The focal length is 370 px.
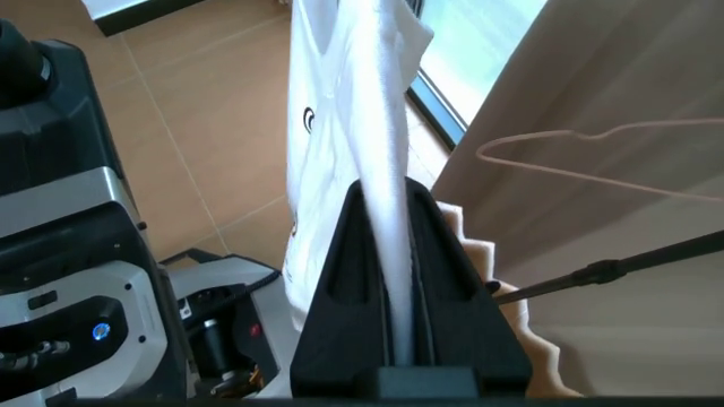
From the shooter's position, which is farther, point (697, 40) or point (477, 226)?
point (477, 226)

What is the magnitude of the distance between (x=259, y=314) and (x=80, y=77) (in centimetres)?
71.8

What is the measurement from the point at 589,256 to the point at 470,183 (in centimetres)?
45.1

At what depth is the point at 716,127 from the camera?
524 millimetres

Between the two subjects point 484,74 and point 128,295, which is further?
point 484,74

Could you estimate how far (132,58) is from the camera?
1.564 metres

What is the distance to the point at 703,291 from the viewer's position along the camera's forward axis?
2.057ft

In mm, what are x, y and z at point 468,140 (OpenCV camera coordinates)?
(305, -169, 1003)

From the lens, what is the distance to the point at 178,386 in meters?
0.388

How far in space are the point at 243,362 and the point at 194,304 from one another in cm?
21.2

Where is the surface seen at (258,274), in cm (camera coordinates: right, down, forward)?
(-28.4, 20.5, 103.1)

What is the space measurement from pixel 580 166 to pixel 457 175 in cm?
43.3

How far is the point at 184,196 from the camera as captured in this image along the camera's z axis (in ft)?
4.459

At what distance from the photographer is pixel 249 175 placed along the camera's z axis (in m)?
1.407

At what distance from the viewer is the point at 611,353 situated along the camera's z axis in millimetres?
937

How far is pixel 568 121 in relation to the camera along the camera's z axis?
2.427 ft

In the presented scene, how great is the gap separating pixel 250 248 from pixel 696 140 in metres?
1.213

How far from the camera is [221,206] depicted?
4.447ft

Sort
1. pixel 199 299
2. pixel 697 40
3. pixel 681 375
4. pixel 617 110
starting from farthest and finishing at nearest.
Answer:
pixel 199 299, pixel 681 375, pixel 617 110, pixel 697 40

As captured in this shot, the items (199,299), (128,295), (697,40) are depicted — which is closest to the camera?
(128,295)

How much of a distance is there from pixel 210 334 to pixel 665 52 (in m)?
1.148

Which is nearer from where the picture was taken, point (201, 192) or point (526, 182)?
point (526, 182)

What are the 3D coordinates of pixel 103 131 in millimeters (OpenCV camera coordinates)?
(-328, -91, 463)
